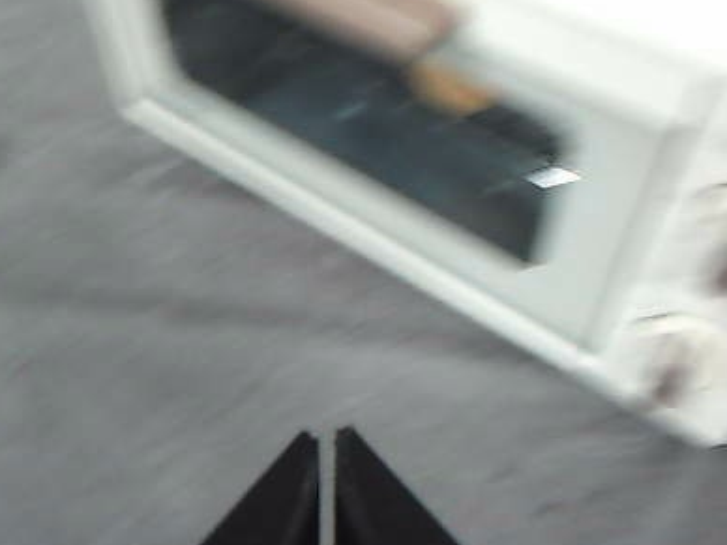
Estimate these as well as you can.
depth at the spot at x=360, y=330 (inches)	17.0
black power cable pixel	No black power cable visible.
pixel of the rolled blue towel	No rolled blue towel visible.
depth at the spot at x=47, y=373 (inches)	16.5
